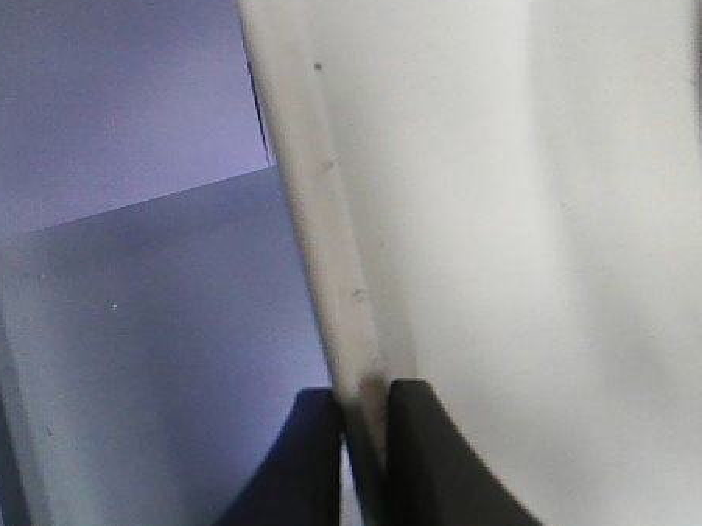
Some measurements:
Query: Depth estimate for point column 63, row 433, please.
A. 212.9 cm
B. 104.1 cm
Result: B
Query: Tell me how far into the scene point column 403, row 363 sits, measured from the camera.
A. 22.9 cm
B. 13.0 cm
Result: B
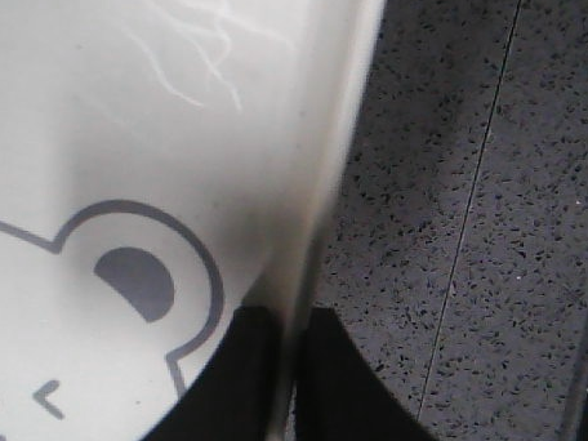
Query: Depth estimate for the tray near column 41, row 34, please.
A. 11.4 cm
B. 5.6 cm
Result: A
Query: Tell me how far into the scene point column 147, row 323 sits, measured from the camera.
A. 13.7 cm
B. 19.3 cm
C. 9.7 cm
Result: A
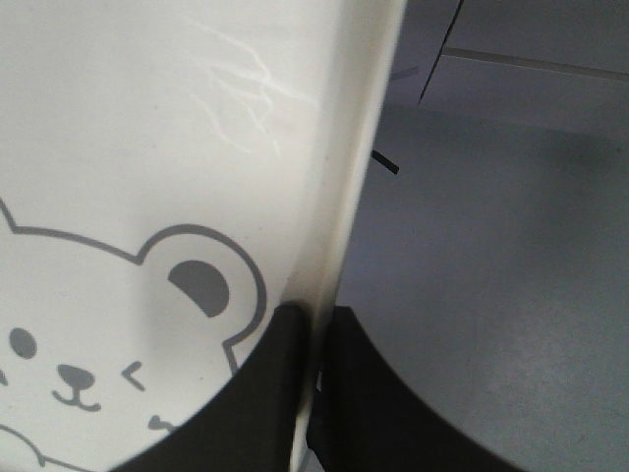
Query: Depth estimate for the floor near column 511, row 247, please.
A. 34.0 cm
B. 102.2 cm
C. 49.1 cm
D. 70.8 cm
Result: B
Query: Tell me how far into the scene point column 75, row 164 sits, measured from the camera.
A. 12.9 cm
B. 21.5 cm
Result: A
